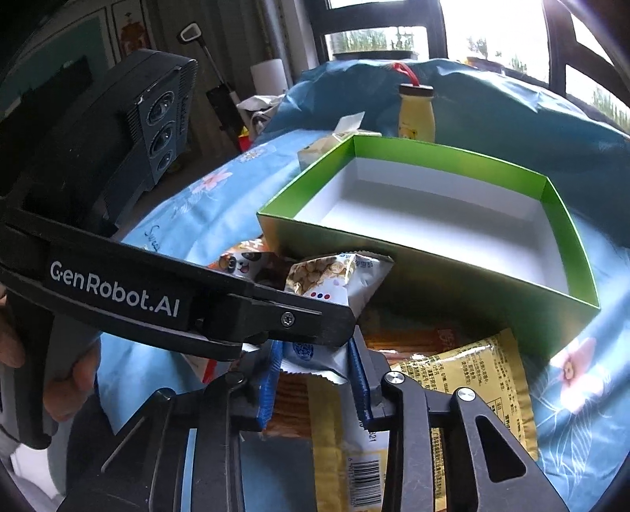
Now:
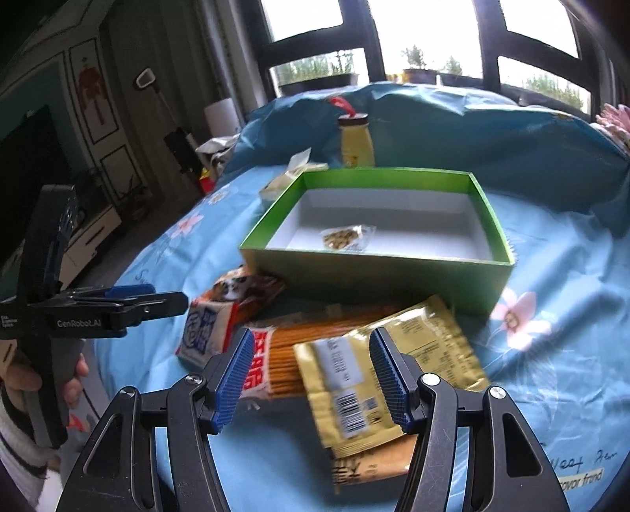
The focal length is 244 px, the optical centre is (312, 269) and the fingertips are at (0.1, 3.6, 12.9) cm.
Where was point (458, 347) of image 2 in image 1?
[520, 408]
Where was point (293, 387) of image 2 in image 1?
[298, 427]
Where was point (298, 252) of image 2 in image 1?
[336, 233]
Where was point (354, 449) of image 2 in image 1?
out of view
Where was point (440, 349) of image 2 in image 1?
[504, 410]
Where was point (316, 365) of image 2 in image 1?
[333, 409]
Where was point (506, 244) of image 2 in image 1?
[592, 279]
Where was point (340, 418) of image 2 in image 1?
[349, 488]
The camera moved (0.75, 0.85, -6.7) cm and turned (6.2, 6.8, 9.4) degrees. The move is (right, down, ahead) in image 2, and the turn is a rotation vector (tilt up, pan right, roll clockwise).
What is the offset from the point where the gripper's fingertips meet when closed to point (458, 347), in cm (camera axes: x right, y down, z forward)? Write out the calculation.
Same point in image 1: (520, 408)
Lens distortion: too large to triangulate
Estimated depth: about 15.2 cm
Right of the camera: about 10.9 cm
Down from the camera: about 5.8 cm
Offset = (right, down, depth) - fingertips = (10.9, 5.8, 15.2) - (0.1, 3.6, 12.9) = (10.8, 2.2, 2.3) cm
Between the fingers? no
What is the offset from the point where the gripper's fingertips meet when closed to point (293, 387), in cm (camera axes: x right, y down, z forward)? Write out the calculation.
Same point in image 1: (298, 427)
Lens distortion: too large to triangulate
Estimated depth: about 16.7 cm
Right of the camera: about -1.4 cm
Down from the camera: about 8.8 cm
Offset = (right, down, depth) - fingertips = (-1.4, 8.8, 16.7) - (0.1, 3.6, 12.9) = (-1.5, 5.2, 3.8) cm
Between the fingers? no
